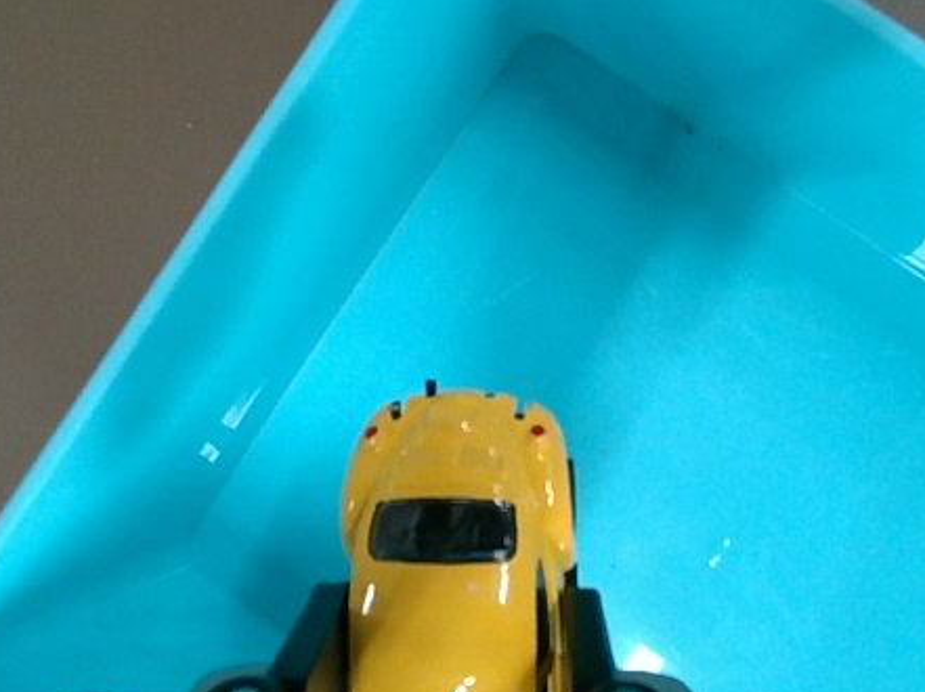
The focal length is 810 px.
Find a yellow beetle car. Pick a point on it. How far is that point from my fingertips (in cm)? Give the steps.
Where the fingertips would meet: pixel (461, 634), depth ≈ 16.4 cm
Yellow beetle car: pixel (460, 493), depth ≈ 14.7 cm
Forward = object depth − fingertip depth = 14.7 − 16.4 = -1.7 cm
Right of the fingertips ≈ 0.1 cm
Down from the fingertips ≈ -3.2 cm
Total distance = √(forward² + right² + down²) = √((-1.7)² + 0.1² + (-3.2)²) = 3.6 cm
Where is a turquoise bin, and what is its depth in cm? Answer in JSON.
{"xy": [590, 162], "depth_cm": 26.9}
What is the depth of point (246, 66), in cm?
27.9
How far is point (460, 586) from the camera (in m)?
0.140
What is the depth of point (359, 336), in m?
0.276
